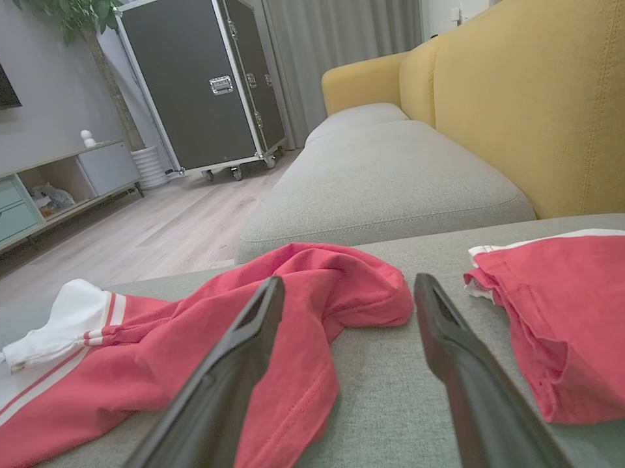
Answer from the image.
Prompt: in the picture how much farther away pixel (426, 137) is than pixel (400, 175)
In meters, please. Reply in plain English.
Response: Along the depth axis, pixel (426, 137) lies beyond pixel (400, 175) by 0.31 metres.

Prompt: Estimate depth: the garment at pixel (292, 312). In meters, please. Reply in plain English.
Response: The z-distance from the camera to the garment at pixel (292, 312) is 0.19 metres.

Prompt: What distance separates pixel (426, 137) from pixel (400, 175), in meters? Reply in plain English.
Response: The vector from pixel (426, 137) to pixel (400, 175) has a length of 0.39 metres.

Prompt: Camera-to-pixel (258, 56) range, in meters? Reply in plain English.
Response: Pixel (258, 56) lies at roughly 2.89 metres from the camera.

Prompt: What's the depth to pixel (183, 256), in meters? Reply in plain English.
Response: Looking through the camera, pixel (183, 256) is about 1.51 metres away.

